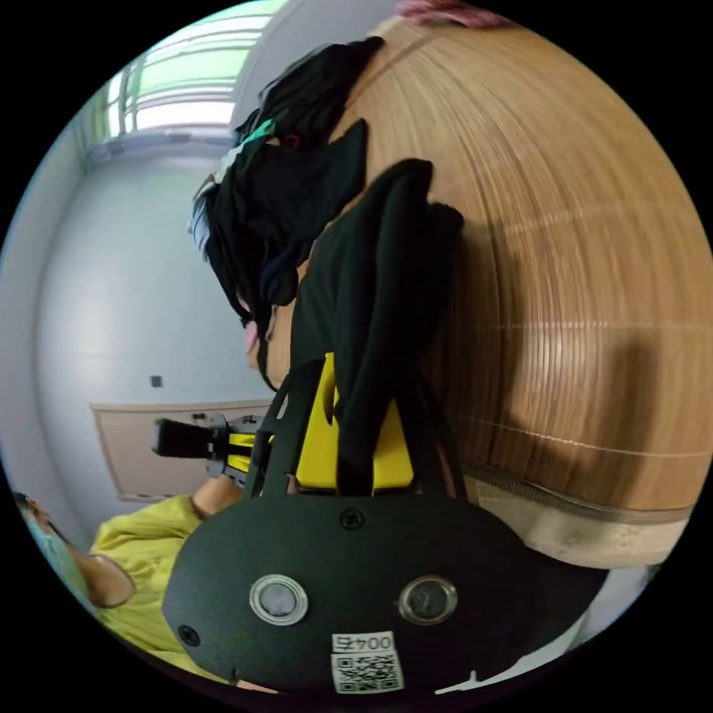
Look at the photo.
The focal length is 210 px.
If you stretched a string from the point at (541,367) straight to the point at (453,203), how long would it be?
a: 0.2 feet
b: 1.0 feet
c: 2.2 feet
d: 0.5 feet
d
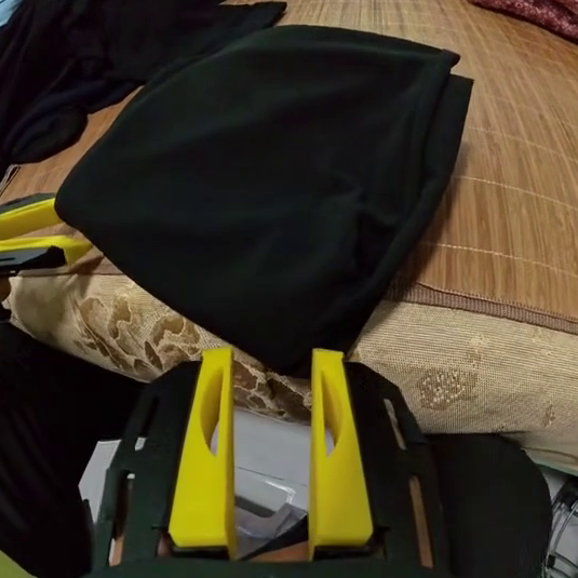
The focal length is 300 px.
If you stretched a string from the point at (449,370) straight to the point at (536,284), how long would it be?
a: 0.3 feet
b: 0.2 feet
a
